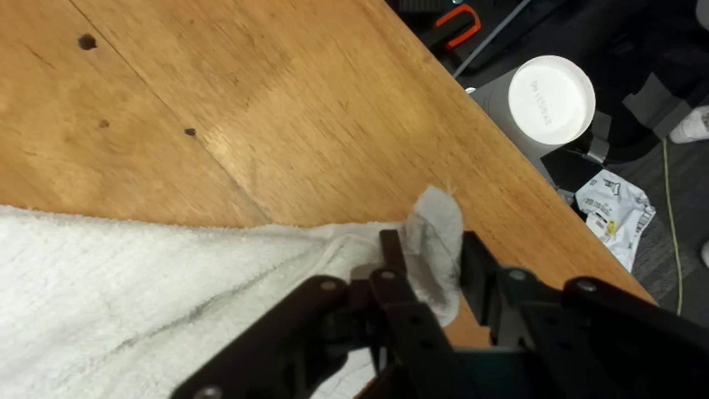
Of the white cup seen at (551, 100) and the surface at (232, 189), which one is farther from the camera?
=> The white cup seen at (551, 100)
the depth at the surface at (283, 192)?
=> About 24.2cm
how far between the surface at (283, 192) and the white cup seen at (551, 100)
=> About 19.5cm
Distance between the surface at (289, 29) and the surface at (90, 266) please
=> About 17.2cm
